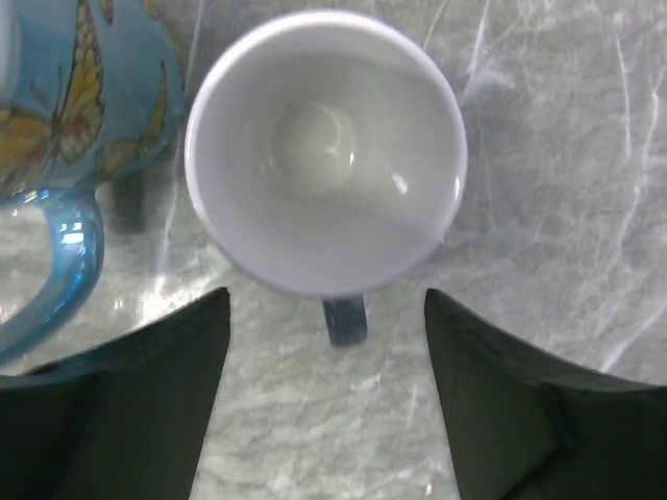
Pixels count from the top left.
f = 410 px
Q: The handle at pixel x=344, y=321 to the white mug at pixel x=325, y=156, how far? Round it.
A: approx 0.08 metres
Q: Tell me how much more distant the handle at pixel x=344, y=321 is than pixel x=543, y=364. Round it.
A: My estimate is 0.05 metres.
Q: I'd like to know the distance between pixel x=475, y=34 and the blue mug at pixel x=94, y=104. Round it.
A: I get 0.16 metres.
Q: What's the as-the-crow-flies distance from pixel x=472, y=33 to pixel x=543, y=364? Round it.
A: Best guess: 0.15 metres.
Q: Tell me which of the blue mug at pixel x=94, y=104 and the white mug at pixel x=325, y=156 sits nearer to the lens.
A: Looks like the blue mug.
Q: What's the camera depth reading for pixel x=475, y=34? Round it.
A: Pixel x=475, y=34 sits about 0.18 metres away.
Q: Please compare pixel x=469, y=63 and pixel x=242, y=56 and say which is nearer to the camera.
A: Pixel x=242, y=56 is the nearer one.
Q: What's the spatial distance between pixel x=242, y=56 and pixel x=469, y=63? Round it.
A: Around 0.13 metres.
